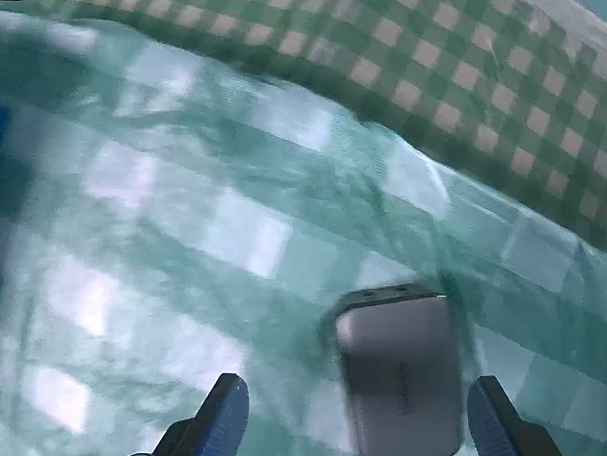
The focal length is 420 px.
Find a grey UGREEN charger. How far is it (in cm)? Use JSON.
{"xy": [395, 336], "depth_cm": 14.5}
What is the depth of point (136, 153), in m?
0.169
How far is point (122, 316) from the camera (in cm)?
17.5
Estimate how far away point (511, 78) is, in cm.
51.1
